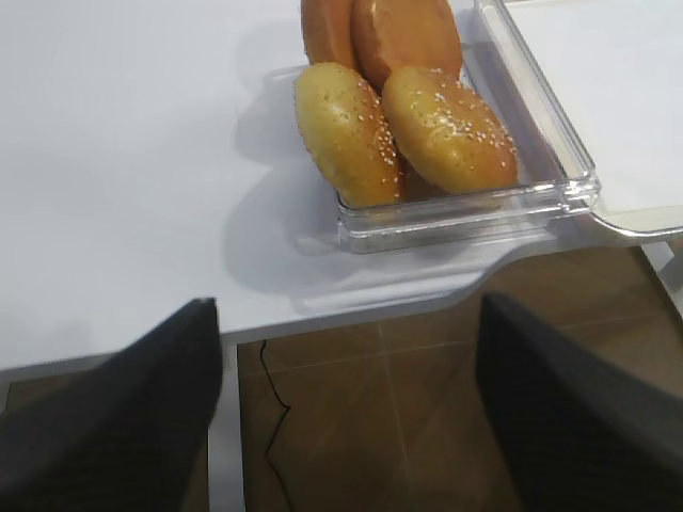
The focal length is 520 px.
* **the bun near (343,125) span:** 76 mm
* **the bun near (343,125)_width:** 41 mm
